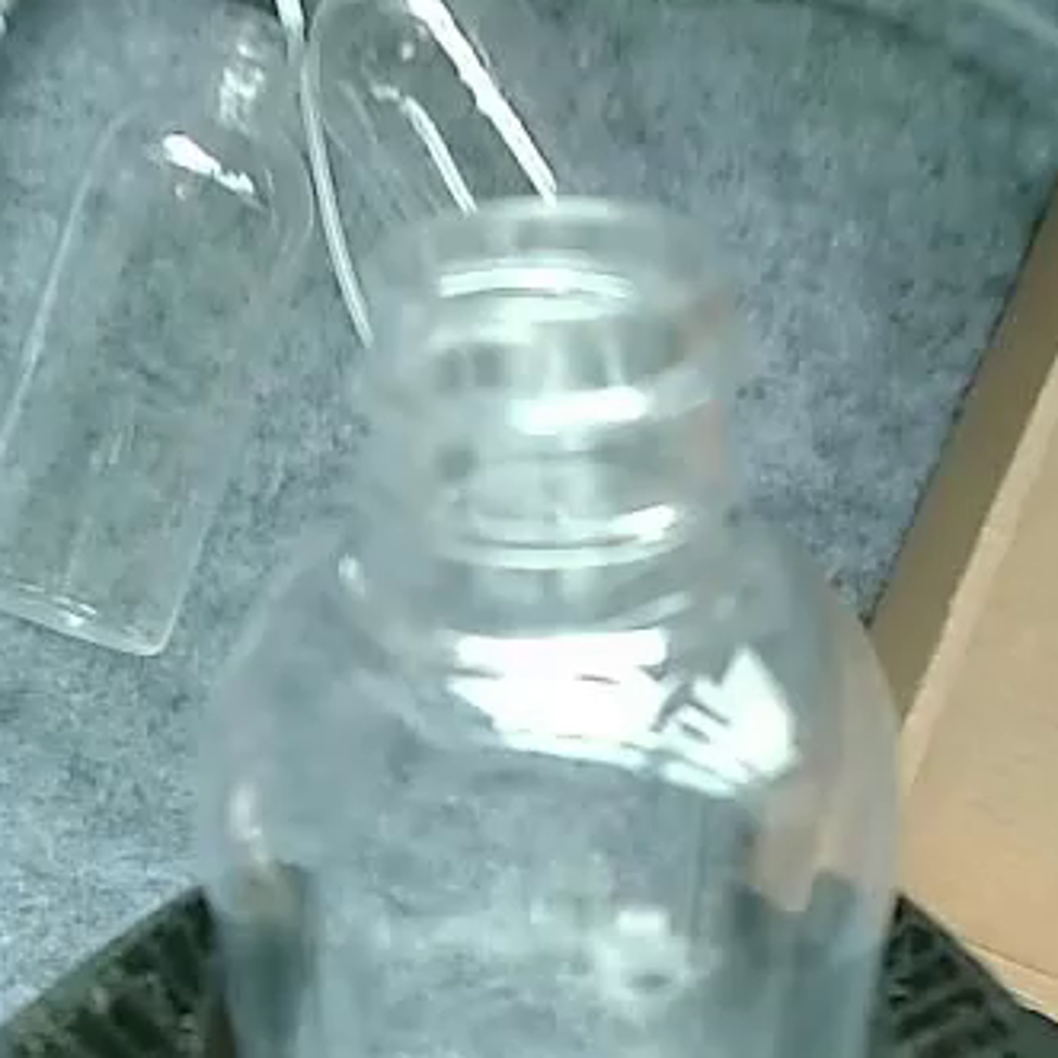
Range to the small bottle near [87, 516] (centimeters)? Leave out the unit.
28.0
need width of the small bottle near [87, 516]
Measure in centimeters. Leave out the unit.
4.1
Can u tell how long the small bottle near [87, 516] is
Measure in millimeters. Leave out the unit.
123
